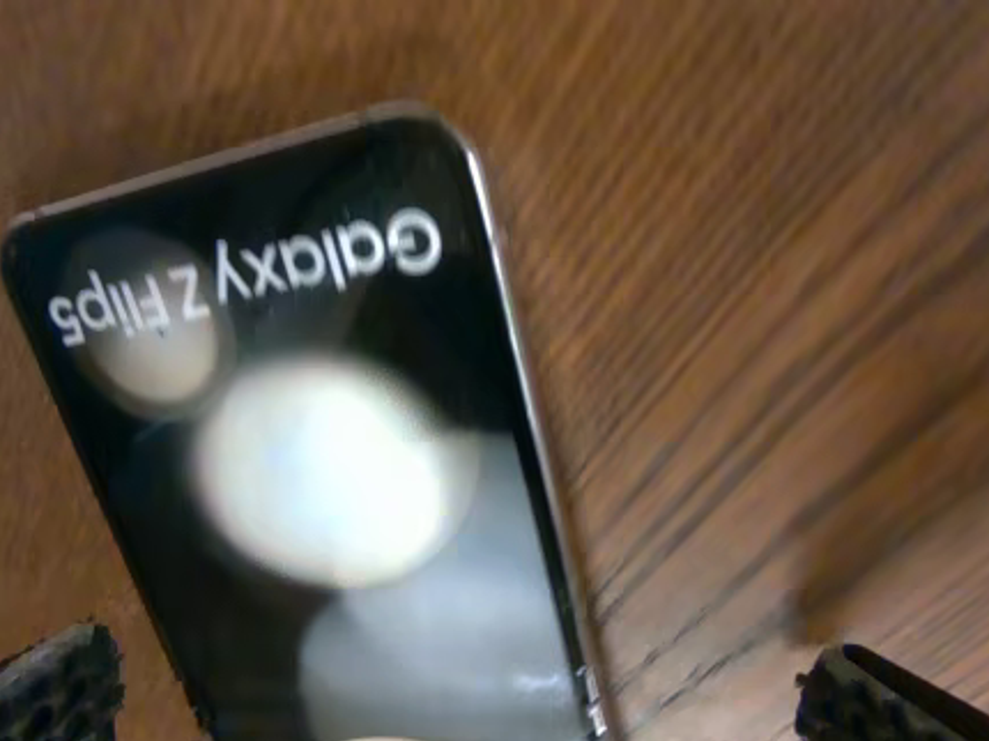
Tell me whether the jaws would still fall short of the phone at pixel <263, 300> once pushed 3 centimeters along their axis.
Nope

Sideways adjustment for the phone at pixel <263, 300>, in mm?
26 to the left

